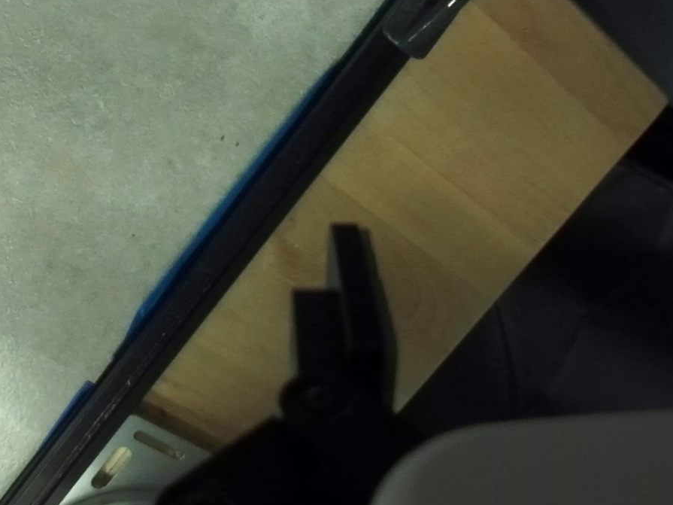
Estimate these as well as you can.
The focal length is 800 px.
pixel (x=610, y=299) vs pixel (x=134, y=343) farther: pixel (x=610, y=299)
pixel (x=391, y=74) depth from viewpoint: 355 mm
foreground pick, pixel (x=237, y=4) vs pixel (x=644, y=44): pixel (x=237, y=4)
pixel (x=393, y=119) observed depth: 387 mm
